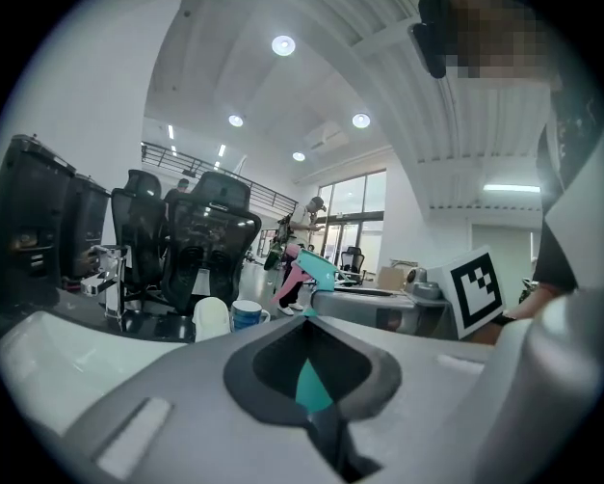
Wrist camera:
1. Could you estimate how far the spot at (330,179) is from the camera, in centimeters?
576.0
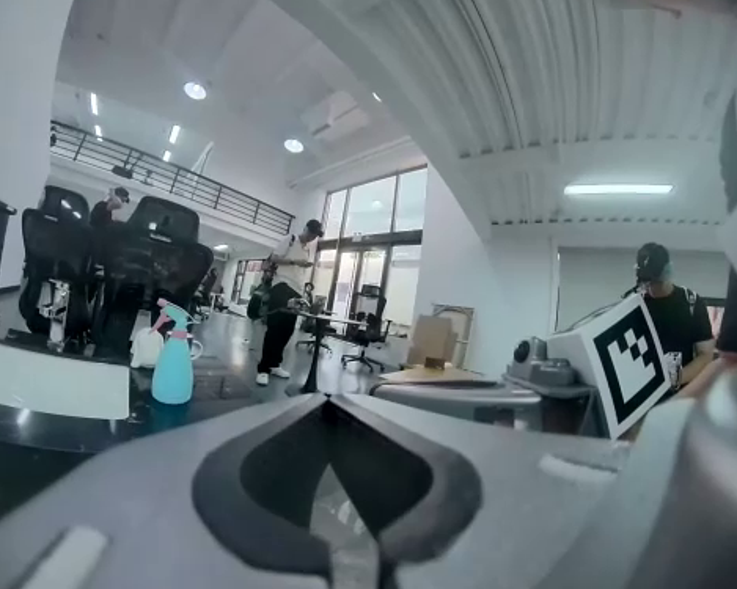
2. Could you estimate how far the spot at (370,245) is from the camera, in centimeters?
553.2
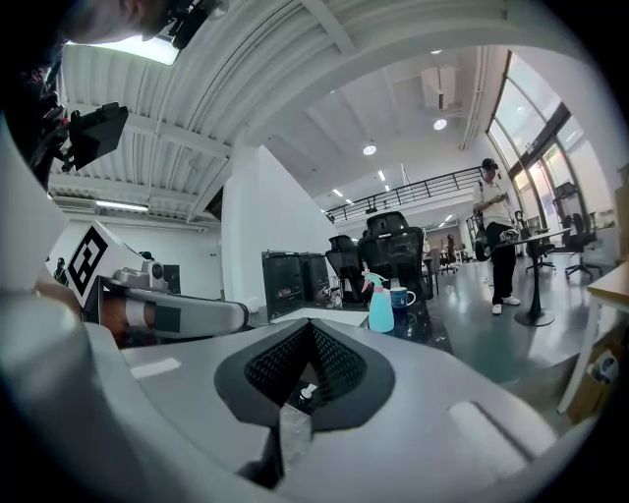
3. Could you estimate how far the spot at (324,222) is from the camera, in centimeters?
439.9
